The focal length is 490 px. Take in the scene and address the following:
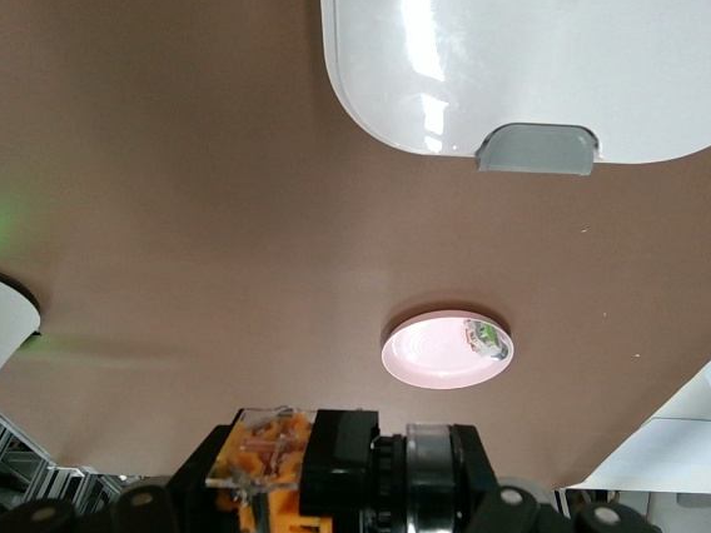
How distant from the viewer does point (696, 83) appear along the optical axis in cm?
23.5

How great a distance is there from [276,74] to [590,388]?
674 mm

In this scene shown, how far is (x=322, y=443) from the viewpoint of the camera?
0.414 feet

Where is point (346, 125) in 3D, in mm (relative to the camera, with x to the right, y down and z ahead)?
(-8, -124, 432)

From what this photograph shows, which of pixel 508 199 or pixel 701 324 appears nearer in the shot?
pixel 508 199

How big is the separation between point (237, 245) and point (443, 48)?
1.226ft

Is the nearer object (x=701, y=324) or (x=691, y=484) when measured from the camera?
(x=701, y=324)

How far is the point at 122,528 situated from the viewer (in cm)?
10.3

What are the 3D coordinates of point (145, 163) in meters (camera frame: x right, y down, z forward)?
(-0.200, -0.099, 0.472)

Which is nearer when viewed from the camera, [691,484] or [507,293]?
[507,293]

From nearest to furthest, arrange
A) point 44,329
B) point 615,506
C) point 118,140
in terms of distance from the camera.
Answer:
point 615,506
point 118,140
point 44,329

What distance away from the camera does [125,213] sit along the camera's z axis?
0.52 meters

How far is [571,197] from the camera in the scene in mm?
478

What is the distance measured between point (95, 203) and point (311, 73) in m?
0.28

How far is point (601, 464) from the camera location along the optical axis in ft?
3.31

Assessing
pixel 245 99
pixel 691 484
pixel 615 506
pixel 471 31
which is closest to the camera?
pixel 615 506

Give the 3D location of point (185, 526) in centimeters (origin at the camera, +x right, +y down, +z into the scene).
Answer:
(-4.1, 6.2, 11.6)

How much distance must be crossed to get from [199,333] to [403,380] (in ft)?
0.99

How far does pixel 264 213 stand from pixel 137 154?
0.429 ft

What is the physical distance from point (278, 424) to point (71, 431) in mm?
1016

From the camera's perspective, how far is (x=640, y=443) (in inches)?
36.31

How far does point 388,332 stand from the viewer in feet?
2.18

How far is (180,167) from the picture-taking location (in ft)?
1.55
